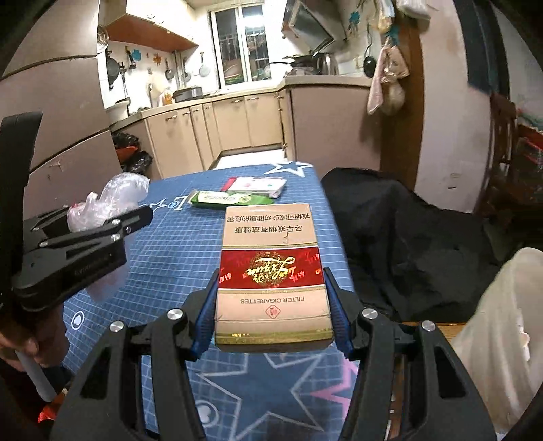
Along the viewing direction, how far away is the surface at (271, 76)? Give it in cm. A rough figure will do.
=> 236 cm
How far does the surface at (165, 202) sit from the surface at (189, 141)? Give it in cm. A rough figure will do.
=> 131 cm
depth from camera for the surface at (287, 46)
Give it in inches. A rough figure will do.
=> 79 in
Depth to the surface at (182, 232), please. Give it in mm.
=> 332 mm
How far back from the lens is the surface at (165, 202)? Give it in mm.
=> 443 mm
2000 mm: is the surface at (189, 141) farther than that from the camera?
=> No
